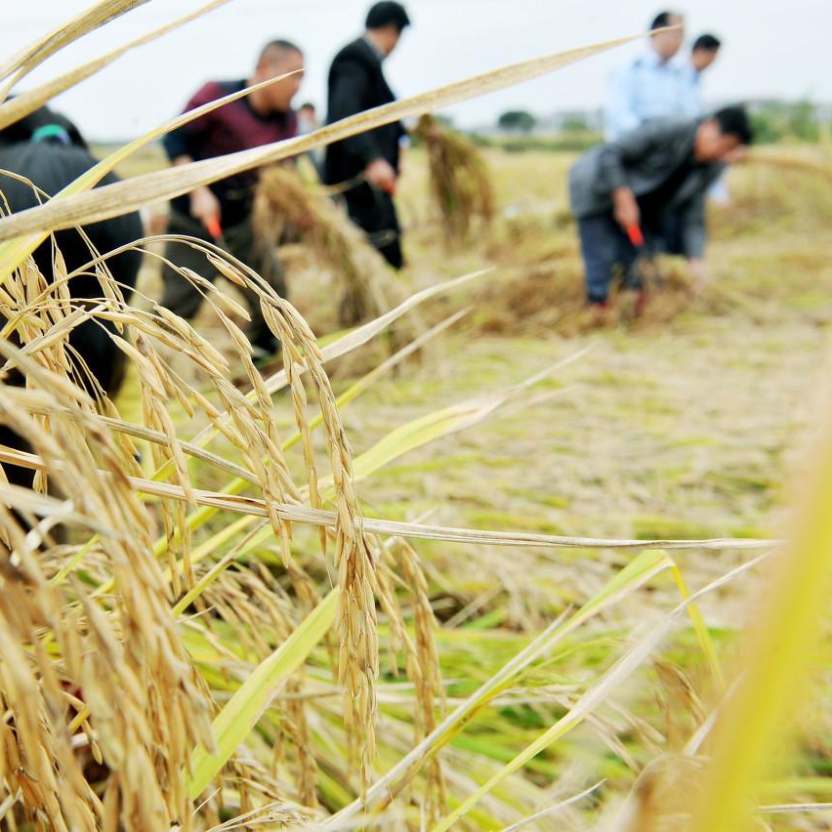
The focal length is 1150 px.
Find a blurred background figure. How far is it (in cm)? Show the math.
Location: (237, 190)
Opposite edges: (197, 312), (270, 43)
Span in the image = √((270 - 197)² + (312 - 43)²) = 279 px
Actual span ≈ 118.2 cm
Depth = focal length × actual span / span in the image = 1150 × 118.2 / 279 = 487.2 cm
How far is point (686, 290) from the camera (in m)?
6.312
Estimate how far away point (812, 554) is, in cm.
158.0
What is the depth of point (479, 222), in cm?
750.2
